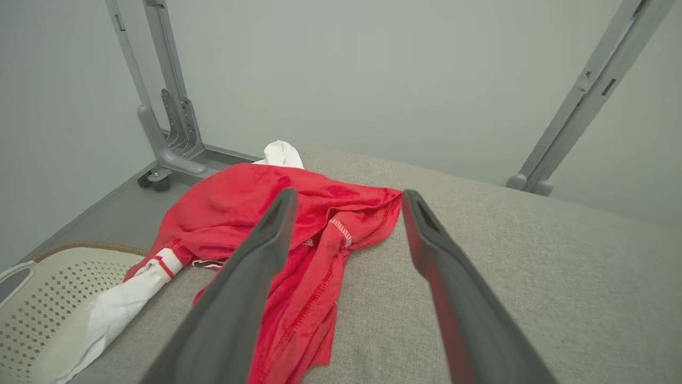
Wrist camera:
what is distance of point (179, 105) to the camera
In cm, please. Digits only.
79.3
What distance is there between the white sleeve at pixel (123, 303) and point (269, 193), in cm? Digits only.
15.1
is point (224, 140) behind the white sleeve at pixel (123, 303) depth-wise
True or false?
True
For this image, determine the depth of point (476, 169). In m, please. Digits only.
0.686
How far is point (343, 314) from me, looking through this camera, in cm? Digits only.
21.7
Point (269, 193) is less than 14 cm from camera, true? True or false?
False
